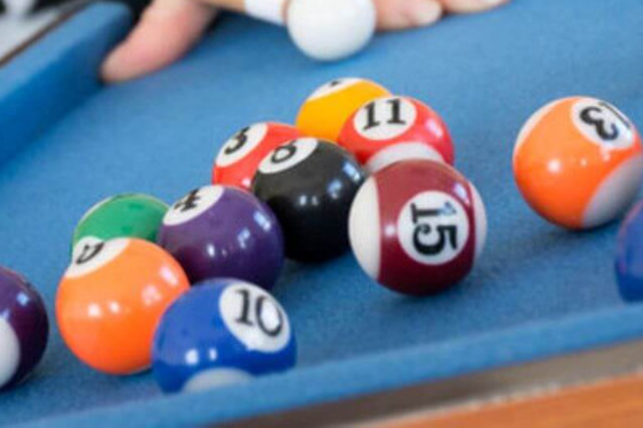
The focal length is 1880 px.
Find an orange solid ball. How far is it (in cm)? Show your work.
Pixel: (116, 301)
Edge pixels: (89, 366), (141, 240)
Size in the image = √((141 - 89)² + (366 - 240)²) = 136 px
Real size ≈ 3.9 cm
Depth = focal length · real size / size in the image = 1880 · 3.9 / 136 = 53.9 cm
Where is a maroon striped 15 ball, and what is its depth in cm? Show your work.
Pixel: (418, 226)
Edge pixels: (350, 235), (485, 218)
Size in the image = √((485 - 350)² + (235 - 218)²) = 136 px
Real size ≈ 3.8 cm
Depth = focal length · real size / size in the image = 1880 · 3.8 / 136 = 52.5 cm
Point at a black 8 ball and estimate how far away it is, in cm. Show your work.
Pixel: (310, 195)
Edge pixels: (300, 137), (321, 259)
Size in the image = √((321 - 300)² + (259 - 137)²) = 124 px
Real size ≈ 3.8 cm
Depth = focal length · real size / size in the image = 1880 · 3.8 / 124 = 57.6 cm
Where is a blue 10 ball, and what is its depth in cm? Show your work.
Pixel: (221, 337)
Edge pixels: (153, 354), (289, 321)
Size in the image = √((289 - 153)² + (354 - 321)²) = 140 px
Real size ≈ 3.7 cm
Depth = focal length · real size / size in the image = 1880 · 3.7 / 140 = 49.7 cm
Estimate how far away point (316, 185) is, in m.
0.578
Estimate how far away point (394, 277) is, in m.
0.527
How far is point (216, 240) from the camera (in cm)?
55.8
